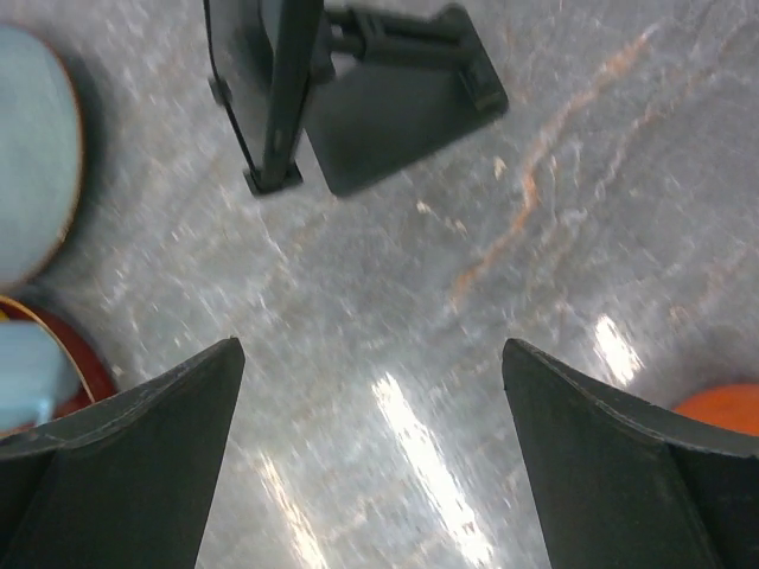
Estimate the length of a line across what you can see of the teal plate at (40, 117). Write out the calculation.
Physical size ≈ 17.0 cm
Edges: (41, 42), (41, 269)
Size in the image = 269 − 42 = 227 px
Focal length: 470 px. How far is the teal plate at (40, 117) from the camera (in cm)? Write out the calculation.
Distance = focal length × physical size ÷ size in the image = 470 × 17.0 ÷ 227 = 35.2 cm
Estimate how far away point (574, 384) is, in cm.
10.1
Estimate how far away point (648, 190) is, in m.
0.233
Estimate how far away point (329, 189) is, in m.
0.293
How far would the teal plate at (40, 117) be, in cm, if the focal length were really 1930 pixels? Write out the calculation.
Distance = focal length × physical size ÷ size in the image = 1930 × 17.0 ÷ 227 = 144.5 cm
